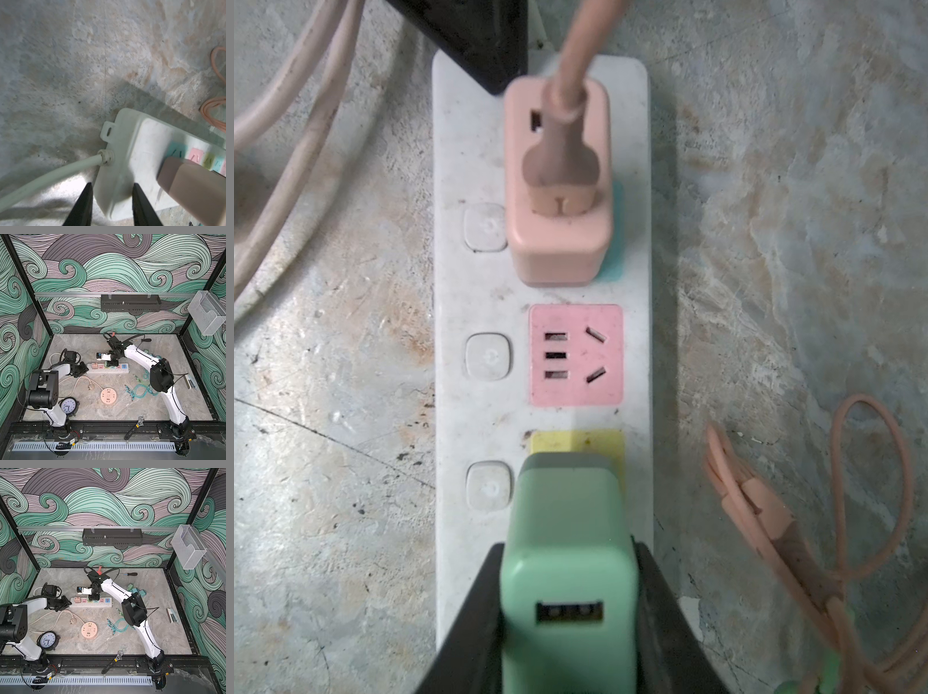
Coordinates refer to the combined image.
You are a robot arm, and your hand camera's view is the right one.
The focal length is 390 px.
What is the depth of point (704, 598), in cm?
17.5
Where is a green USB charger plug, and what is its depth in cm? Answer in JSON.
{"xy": [568, 510], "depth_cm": 8.2}
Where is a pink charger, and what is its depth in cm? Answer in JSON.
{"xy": [558, 240], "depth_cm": 9.0}
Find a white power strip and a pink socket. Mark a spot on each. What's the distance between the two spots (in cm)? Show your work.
White power strip: pixel (478, 288), depth ≈ 13.5 cm
Pink socket: pixel (577, 354), depth ≈ 13.9 cm
Offset in the image plane ≈ 4.1 cm
Depth offset = 13.9 − 13.5 = 0.4 cm
Distance = √(offset in the image plane² + depth offset²) = √(4.1² + 0.4²) = 4.1 cm
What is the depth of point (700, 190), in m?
0.176
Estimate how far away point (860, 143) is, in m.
0.185
